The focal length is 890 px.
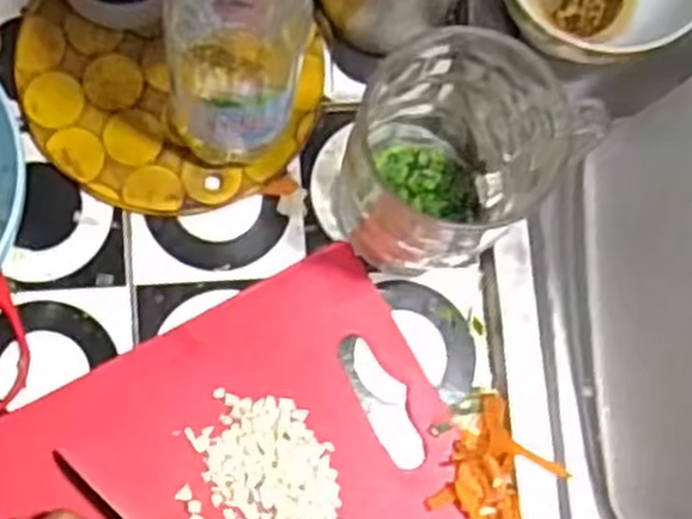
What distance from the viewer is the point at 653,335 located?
21.54 inches

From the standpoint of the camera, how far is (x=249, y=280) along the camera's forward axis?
1.643 feet

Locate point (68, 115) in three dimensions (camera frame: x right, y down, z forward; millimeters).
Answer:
(-156, -79, 500)

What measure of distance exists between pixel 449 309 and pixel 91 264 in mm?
203

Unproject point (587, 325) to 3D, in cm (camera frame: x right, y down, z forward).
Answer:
(15.7, 4.7, 61.0)

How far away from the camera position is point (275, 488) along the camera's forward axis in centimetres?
45.9

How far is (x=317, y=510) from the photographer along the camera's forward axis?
18.24 inches

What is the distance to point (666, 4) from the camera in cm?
52.7

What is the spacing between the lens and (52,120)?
49.7 centimetres

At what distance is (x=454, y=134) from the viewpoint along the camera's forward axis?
0.523 m

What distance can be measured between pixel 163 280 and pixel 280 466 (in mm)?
124

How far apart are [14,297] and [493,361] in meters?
0.267

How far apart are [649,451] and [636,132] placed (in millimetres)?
192

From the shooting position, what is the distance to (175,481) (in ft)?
1.512

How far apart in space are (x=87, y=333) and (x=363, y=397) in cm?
15.7

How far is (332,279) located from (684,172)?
200mm

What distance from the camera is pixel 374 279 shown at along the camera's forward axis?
1.677 feet

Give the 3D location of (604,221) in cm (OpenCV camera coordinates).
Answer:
(16.1, -2.0, 59.8)

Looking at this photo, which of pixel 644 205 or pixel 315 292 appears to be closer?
pixel 315 292
